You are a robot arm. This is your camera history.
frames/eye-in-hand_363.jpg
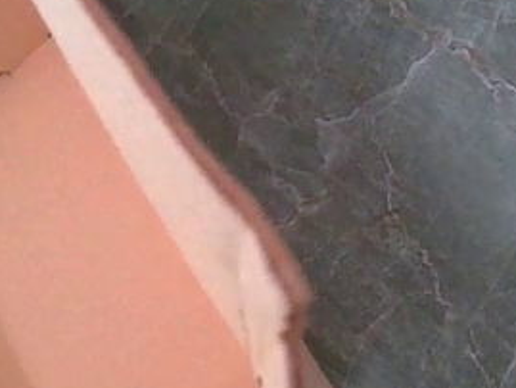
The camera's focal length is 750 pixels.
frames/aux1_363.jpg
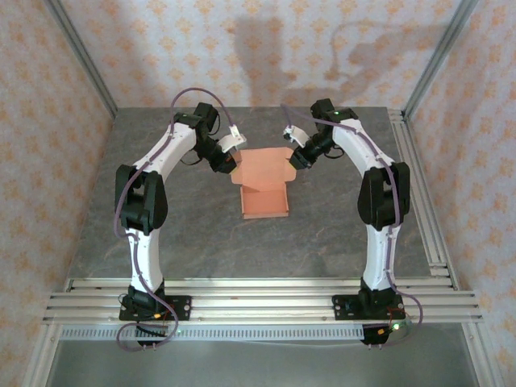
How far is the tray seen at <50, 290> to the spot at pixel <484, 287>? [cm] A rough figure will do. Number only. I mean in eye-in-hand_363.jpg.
13

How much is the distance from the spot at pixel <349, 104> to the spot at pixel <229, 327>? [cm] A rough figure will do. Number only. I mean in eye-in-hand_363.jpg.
7

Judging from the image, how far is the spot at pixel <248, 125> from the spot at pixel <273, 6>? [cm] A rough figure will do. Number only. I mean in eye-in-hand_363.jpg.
4

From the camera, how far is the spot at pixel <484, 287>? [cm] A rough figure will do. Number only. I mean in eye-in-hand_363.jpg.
20

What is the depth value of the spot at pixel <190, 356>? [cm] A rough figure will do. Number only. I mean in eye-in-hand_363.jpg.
22

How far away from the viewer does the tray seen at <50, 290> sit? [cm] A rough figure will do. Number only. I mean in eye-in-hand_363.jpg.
24

